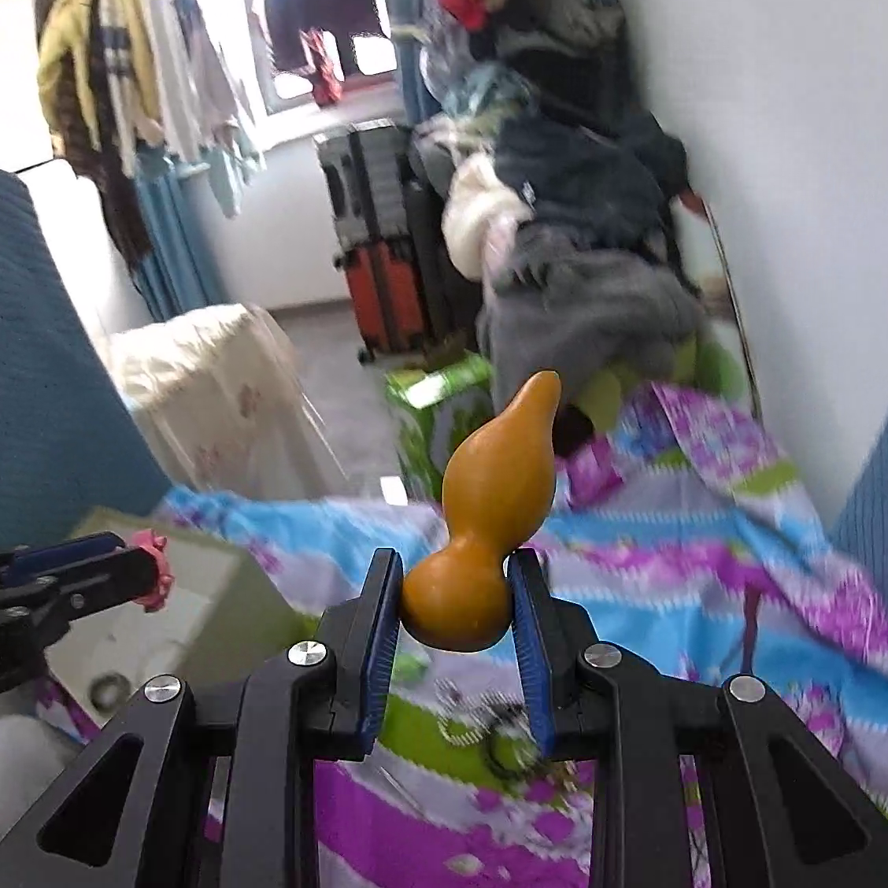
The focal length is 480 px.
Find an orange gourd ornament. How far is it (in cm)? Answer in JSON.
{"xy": [493, 519], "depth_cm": 11.5}
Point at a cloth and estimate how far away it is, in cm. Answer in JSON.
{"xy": [690, 567], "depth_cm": 36.2}
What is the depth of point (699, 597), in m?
0.329
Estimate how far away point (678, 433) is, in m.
0.544
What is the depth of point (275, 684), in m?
0.069
